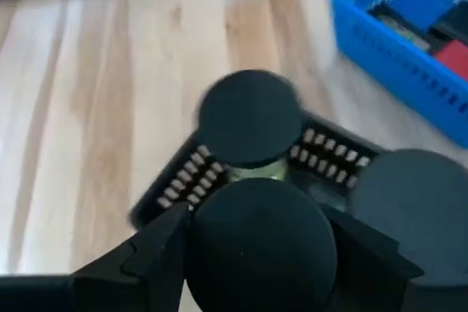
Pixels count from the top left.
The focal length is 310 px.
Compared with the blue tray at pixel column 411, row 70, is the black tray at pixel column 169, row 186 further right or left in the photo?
left

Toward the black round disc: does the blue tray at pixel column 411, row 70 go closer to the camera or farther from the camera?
closer

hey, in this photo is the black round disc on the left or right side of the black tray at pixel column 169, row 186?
right

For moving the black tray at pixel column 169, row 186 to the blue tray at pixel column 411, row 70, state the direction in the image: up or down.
up

